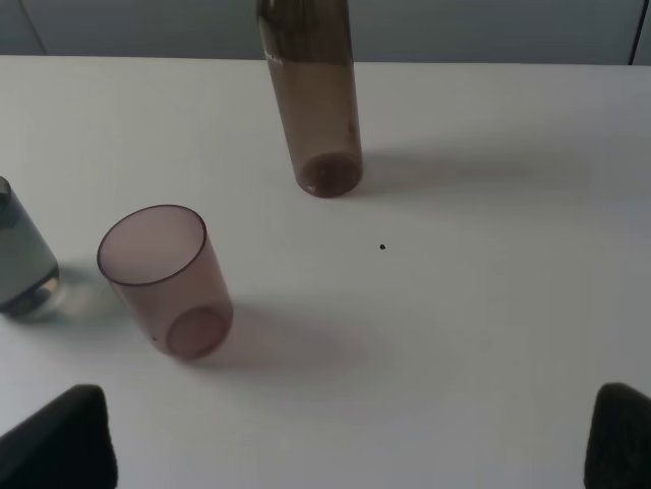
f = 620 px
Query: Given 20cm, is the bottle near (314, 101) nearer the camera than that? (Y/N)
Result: N
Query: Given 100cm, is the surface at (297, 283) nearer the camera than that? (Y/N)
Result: Y
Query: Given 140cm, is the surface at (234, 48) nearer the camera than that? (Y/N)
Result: Y
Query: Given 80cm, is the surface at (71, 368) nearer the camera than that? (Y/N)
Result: Y
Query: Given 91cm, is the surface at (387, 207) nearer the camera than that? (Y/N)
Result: Y
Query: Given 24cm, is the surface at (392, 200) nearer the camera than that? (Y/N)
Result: N
